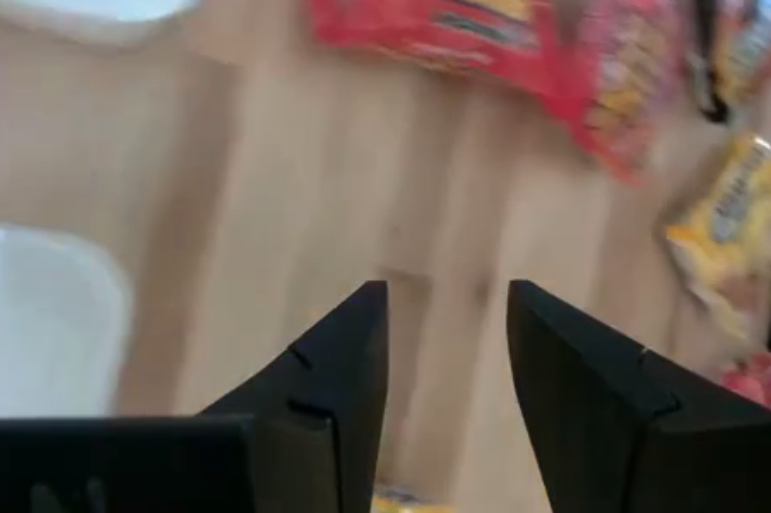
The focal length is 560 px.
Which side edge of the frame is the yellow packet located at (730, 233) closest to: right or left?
Right.
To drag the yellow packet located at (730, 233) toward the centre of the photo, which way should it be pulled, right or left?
Left.
